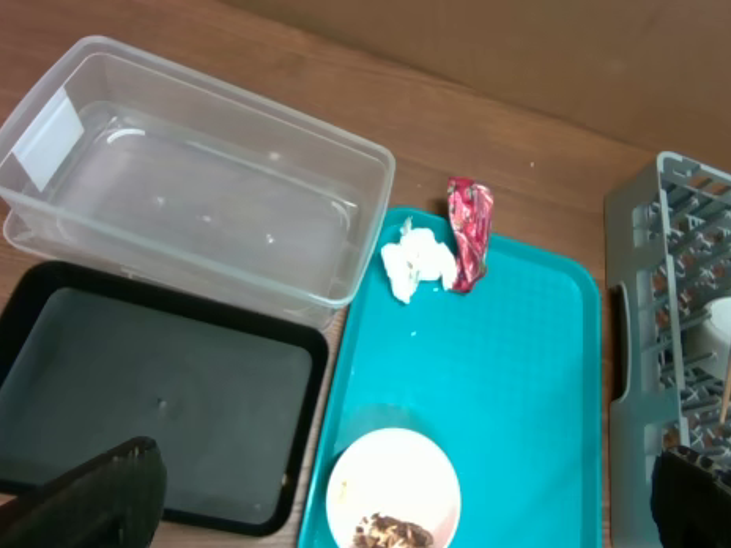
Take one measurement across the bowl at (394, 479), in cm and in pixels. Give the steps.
Physical size: about 12.1 cm
Opposite edges: (326, 497), (460, 497)
Apparent size = 460 - 326 = 134 px
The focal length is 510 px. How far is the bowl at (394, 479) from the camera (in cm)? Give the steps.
Depth = focal length * physical size / apparent size = 510 * 12.1 / 134 = 46.1 cm
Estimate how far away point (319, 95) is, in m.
0.654
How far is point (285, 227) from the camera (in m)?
0.561
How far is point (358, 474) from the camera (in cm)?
47.3
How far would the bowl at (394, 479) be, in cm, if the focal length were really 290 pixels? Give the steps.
Depth = focal length * physical size / apparent size = 290 * 12.1 / 134 = 26.2 cm
